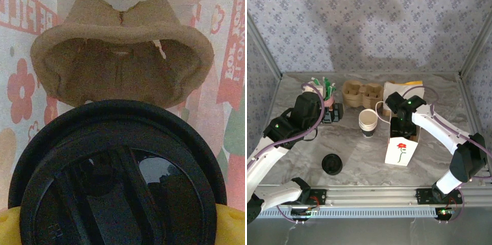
Estimate the distance between the camera and the takeout coffee near column 117, row 196. (Unit: centimetres) Just the number.
7.9
Depth estimate for the surface at column 138, row 155, please. (Unit: centimetres) Just the number.
7.9
Determine the distance from the takeout coffee near column 117, row 196 to the surface at column 102, row 212. (Unit: centimetres) Just the number.
0.8
Distance of the surface at column 193, row 140 from the lens (centimetres)? Just the number.
9.1
